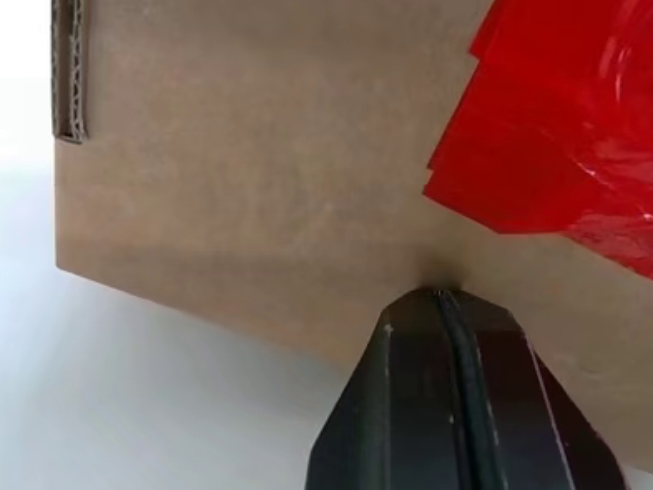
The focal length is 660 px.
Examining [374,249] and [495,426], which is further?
[374,249]

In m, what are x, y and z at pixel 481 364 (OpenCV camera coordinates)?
(0.017, 0.013, 0.071)

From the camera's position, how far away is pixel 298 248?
96 millimetres

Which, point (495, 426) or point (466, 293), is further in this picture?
point (466, 293)

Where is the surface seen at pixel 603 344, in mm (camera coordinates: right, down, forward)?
(40, 14, 90)

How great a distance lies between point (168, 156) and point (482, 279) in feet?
0.153

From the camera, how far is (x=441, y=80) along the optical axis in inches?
3.04

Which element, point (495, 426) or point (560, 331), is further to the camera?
point (560, 331)

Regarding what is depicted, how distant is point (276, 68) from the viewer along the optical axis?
8.3cm

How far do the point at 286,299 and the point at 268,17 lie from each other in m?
0.041

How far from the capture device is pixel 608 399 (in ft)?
0.308

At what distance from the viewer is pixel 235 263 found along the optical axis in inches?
3.91

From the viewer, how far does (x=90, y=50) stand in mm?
86

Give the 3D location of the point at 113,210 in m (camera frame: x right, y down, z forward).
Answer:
(-0.030, -0.005, 0.098)

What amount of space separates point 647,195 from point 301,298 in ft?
0.165

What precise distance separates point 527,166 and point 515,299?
20mm

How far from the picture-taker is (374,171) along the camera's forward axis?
0.087m

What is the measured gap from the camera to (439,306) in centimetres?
8.7

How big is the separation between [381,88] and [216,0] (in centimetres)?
2.2

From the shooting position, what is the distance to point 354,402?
7.0 cm

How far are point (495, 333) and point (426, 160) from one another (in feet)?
0.078
